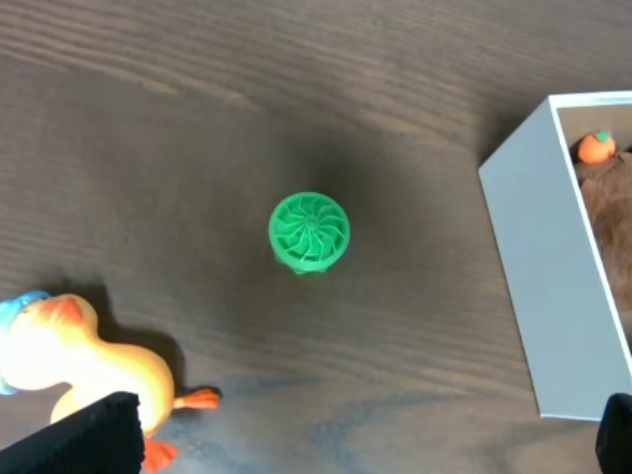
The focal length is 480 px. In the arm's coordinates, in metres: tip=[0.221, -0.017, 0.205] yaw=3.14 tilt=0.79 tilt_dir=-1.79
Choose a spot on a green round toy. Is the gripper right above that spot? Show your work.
Green round toy: pixel (309, 226)
Where the gripper would land: (288, 407)
Gap right in the picture ≈ 0.005 m
Gap up in the picture ≈ 0.108 m
Picture right, in the arm's axes = (cos(yaw), sin(yaw)) = (cos(3.14), sin(3.14)) = (-1.000, 0.002)
Picture up, in the arm's axes = (-sin(yaw), cos(yaw)) = (-0.002, -1.000)
Move = gap right * picture right + gap up * picture up = 0.005 * (-1.000, 0.002) + 0.108 * (-0.002, -1.000) = (-0.005, -0.108) m
Target = tip + move = (0.221, -0.017) + (-0.005, -0.108) = (0.216, -0.125) m
Distance to move = sqrt((-0.005)^2 + (-0.108)^2) = 0.108 m
Lined up (within 0.02 m)? 0.108 >= 0.02, so no
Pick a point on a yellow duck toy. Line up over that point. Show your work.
Yellow duck toy: pixel (40, 347)
Where the gripper would land: (288, 407)
Gap right in the picture ≈ -0.129 m
Gap up in the picture ≈ 0.028 m
Picture right, in the arm's axes = (cos(yaw), sin(yaw)) = (cos(3.14), sin(3.14)) = (-1.000, 0.002)
Picture up, in the arm's axes = (-sin(yaw), cos(yaw)) = (-0.002, -1.000)
Move = gap right * picture right + gap up * picture up = -0.129 * (-1.000, 0.002) + 0.028 * (-0.002, -1.000) = (0.129, -0.028) m
Target = tip + move = (0.221, -0.017) + (0.129, -0.028) = (0.350, -0.045) m
Distance to move = sqrt(0.129^2 + (-0.028)^2) = 0.132 m
Lined up already (within 0.02 m)? 0.132 >= 0.02, so no
